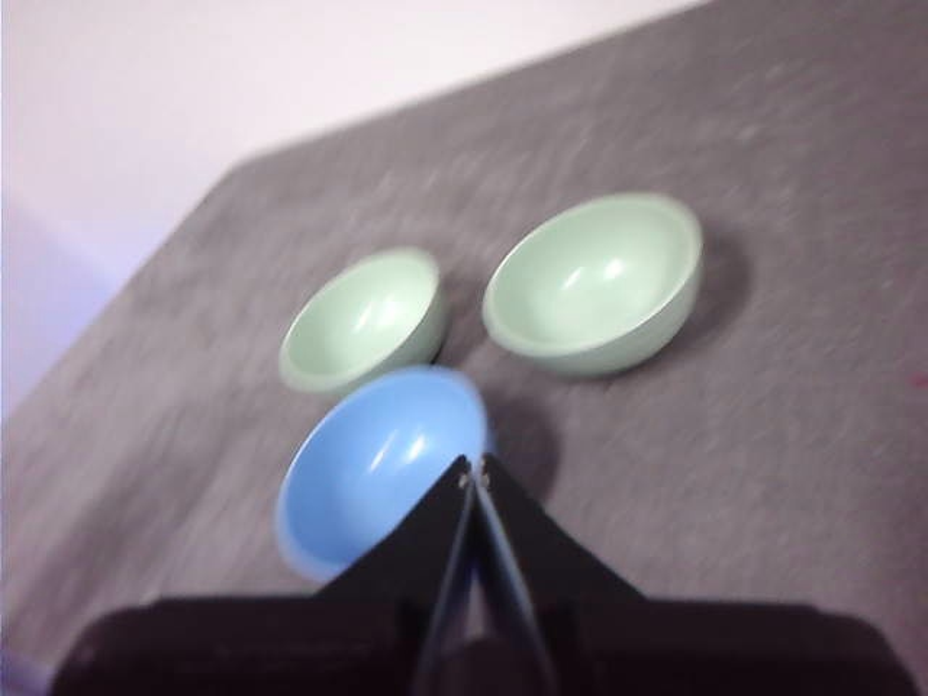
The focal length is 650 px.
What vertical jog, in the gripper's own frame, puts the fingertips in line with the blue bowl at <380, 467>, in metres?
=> down by 0.158
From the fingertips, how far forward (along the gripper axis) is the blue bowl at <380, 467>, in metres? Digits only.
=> 0.257
